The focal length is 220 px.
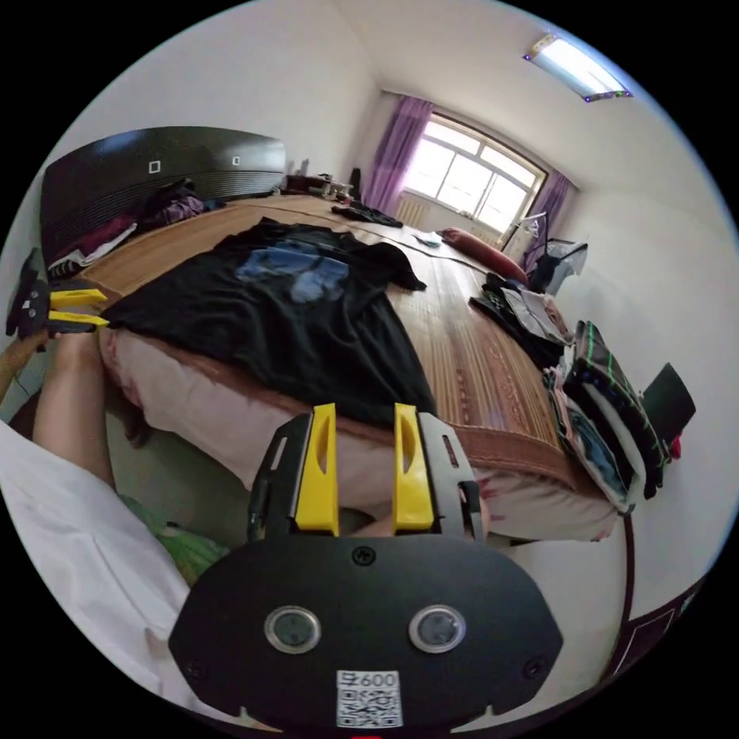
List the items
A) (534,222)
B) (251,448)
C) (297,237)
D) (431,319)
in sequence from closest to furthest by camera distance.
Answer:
(251,448), (431,319), (297,237), (534,222)

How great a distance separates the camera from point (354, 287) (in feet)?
1.715

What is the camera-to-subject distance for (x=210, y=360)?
11.01 inches

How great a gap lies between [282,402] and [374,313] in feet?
0.918

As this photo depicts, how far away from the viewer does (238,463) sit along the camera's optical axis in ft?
0.939

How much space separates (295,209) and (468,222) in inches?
164.58

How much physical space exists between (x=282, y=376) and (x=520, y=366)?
545 millimetres

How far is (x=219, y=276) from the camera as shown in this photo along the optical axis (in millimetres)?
415

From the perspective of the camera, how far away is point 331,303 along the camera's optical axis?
0.449 meters

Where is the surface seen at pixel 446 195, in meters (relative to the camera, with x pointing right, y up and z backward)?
(1.549, 3.495, -3.535)

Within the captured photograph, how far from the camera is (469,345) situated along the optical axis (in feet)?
1.626

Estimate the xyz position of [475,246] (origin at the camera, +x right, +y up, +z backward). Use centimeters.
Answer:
(77.7, 90.6, -139.2)

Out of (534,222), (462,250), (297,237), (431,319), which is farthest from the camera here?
(534,222)

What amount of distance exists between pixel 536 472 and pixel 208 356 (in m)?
0.539

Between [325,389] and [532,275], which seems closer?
[325,389]

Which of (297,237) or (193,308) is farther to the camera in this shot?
(297,237)

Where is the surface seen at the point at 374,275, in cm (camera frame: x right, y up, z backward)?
(1.6, 26.5, -59.7)

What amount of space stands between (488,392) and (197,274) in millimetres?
688

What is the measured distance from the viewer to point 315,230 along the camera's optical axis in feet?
2.702

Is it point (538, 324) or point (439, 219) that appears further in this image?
point (439, 219)

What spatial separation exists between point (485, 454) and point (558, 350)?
61.0 centimetres

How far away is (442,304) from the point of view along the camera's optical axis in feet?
2.088

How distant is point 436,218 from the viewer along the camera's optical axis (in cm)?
382.5
